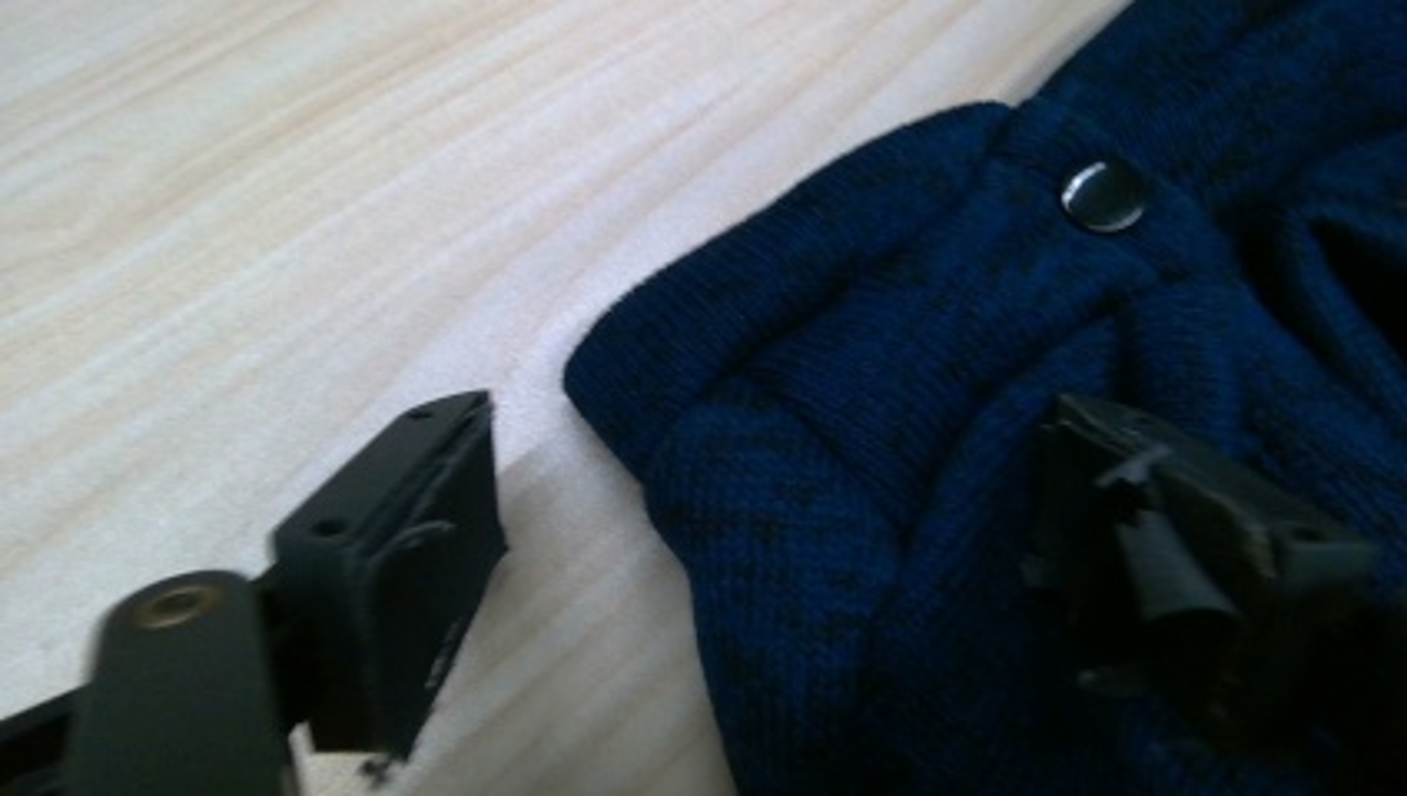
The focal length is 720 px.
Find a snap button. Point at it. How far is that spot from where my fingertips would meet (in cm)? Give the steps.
Where the fingertips would meet: pixel (765, 446), depth ≈ 11.4 cm
Snap button: pixel (1103, 194), depth ≈ 10.6 cm
Forward = object depth - fingertip depth = 10.6 - 11.4 = -0.8 cm
Right of the fingertips ≈ 4.9 cm
Down from the fingertips ≈ -3.8 cm
Straight-line distance = √(forward² + right² + down²) = √((-0.8)² + 4.9² + (-3.8)²) = 6.3 cm
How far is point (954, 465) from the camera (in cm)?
8.5
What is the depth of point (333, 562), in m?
0.06
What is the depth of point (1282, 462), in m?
0.09
